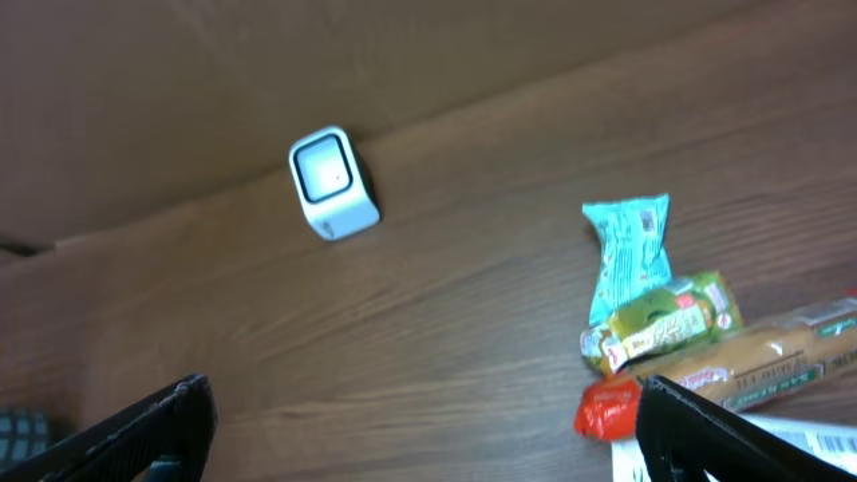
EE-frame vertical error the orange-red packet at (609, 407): 20 cm down.
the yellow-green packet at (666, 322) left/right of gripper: Right.
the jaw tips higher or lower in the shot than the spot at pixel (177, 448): Higher.
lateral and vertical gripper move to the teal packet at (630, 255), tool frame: 21 cm right, 13 cm down.
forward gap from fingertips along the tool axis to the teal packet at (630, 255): 33 cm.
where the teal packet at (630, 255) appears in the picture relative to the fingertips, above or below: Above.
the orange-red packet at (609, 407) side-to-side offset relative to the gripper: 15 cm right.
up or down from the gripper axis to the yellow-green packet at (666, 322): Down.
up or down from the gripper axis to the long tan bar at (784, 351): Down.
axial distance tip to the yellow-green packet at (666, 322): 25 cm.
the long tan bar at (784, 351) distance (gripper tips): 37 cm.
